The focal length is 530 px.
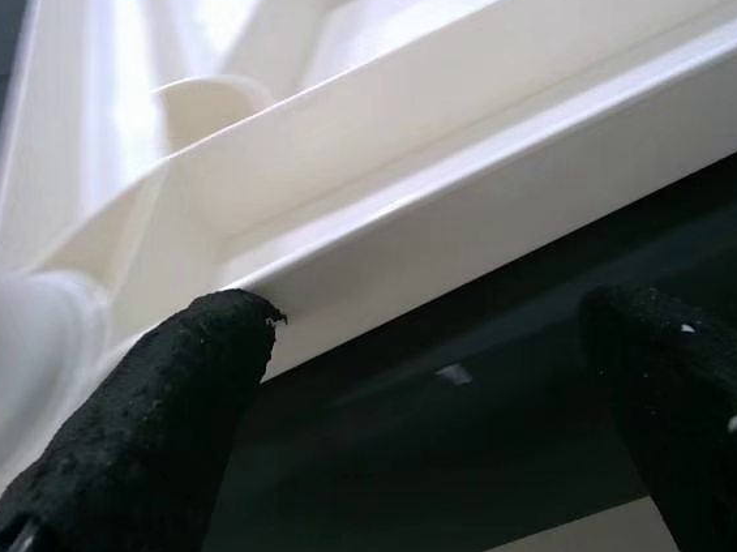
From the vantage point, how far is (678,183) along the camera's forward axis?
0.128 meters

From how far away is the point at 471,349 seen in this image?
0.416ft

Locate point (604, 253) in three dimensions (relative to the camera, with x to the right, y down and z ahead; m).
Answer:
(0.054, -0.005, 0.120)

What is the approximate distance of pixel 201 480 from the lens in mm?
73

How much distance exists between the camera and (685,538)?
70 millimetres

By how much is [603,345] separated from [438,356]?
0.045 metres

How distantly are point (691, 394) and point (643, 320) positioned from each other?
0.047ft

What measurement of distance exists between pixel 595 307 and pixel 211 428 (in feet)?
0.222

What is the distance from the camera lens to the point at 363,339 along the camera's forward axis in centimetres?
13.6

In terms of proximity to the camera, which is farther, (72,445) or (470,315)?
(470,315)

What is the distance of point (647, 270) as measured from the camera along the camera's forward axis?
118 mm

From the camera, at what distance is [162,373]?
0.068 metres

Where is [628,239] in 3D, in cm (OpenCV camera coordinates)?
(6.0, -0.8, 12.2)

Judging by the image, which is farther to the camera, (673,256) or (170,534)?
(673,256)

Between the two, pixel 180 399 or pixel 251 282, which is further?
pixel 251 282

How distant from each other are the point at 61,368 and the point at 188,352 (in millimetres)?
32

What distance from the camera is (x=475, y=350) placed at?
12.6 centimetres

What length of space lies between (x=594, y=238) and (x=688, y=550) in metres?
0.069

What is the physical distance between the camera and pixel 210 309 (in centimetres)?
8.7

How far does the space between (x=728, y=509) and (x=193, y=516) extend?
6.6 centimetres

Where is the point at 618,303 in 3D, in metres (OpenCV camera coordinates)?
(0.042, 0.005, 0.087)
